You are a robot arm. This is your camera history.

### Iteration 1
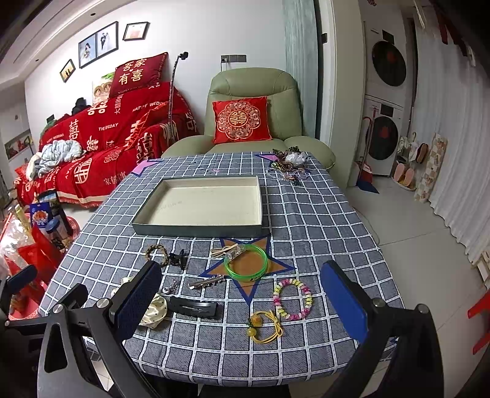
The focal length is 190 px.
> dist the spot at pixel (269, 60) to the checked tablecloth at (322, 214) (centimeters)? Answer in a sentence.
The actual distance between the spot at pixel (269, 60) and the checked tablecloth at (322, 214) is close to 190 centimeters.
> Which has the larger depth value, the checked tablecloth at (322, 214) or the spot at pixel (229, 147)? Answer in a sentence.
Looking at the checked tablecloth at (322, 214) and the spot at pixel (229, 147), the one further back is the spot at pixel (229, 147).
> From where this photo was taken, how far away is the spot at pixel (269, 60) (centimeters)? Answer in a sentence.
The spot at pixel (269, 60) is at a depth of 151 centimeters.

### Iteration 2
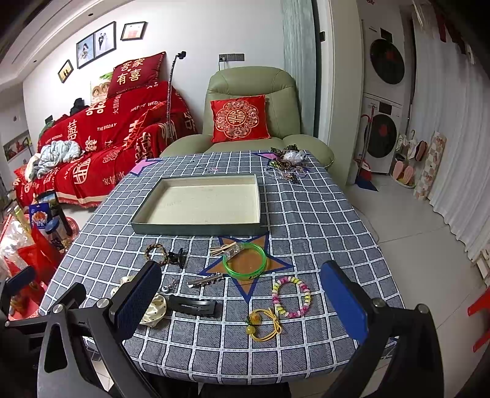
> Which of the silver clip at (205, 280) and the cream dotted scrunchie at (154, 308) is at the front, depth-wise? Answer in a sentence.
Looking at the silver clip at (205, 280) and the cream dotted scrunchie at (154, 308), what sits nearer the lens is the cream dotted scrunchie.
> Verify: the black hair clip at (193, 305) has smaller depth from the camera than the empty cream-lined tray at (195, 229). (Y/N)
Y
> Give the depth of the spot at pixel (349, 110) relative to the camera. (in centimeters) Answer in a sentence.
The spot at pixel (349, 110) sits 112 centimeters from the camera.

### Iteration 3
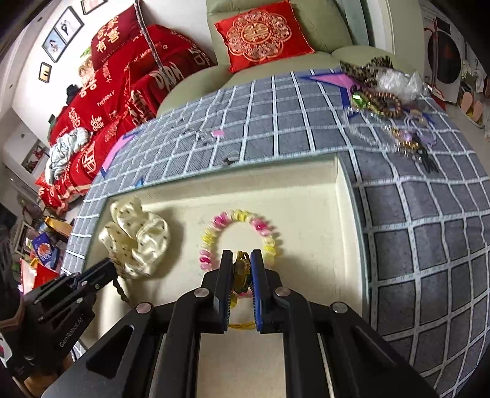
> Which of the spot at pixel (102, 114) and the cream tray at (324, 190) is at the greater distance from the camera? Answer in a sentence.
Comparing the spot at pixel (102, 114) with the cream tray at (324, 190), the object at greater depth is the spot at pixel (102, 114).

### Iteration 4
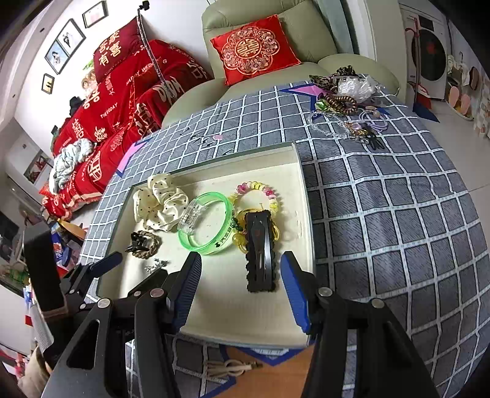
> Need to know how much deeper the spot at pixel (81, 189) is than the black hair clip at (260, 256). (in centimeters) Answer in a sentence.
Along the depth axis, the spot at pixel (81, 189) lies beyond the black hair clip at (260, 256) by 115 centimeters.
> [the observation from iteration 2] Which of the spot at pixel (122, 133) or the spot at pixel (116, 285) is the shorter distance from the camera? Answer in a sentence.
For the spot at pixel (122, 133) versus the spot at pixel (116, 285), closer to the camera is the spot at pixel (116, 285).
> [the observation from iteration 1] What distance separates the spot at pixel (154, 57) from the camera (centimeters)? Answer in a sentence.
In camera coordinates, the spot at pixel (154, 57) has a depth of 133 centimeters.

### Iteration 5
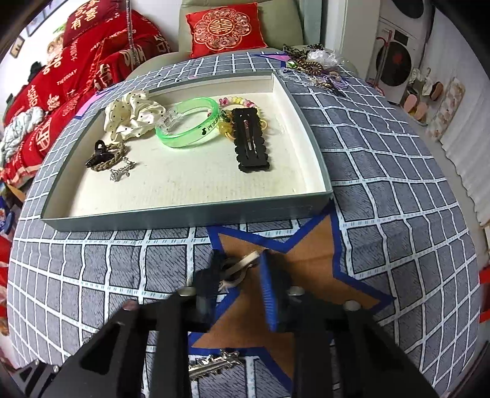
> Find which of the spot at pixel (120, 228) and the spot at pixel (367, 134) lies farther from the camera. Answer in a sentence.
Between the spot at pixel (120, 228) and the spot at pixel (367, 134), the object deeper in the scene is the spot at pixel (367, 134).
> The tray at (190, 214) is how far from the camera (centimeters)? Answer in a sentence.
The z-distance from the camera to the tray at (190, 214) is 12 centimeters.
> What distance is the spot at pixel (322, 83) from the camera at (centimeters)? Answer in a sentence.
From the viewpoint of this photo, the spot at pixel (322, 83) is 26 centimeters away.
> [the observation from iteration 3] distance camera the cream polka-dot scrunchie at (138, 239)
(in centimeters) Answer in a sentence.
The camera sees the cream polka-dot scrunchie at (138, 239) at a depth of 17 centimeters.
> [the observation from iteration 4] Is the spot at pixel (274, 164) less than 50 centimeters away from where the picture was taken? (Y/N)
Y
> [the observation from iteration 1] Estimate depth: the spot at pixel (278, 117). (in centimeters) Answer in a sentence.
The estimated depth of the spot at pixel (278, 117) from the camera is 130 centimeters.
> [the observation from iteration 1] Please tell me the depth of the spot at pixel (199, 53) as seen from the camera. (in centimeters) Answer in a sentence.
The range from the camera to the spot at pixel (199, 53) is 144 centimeters.
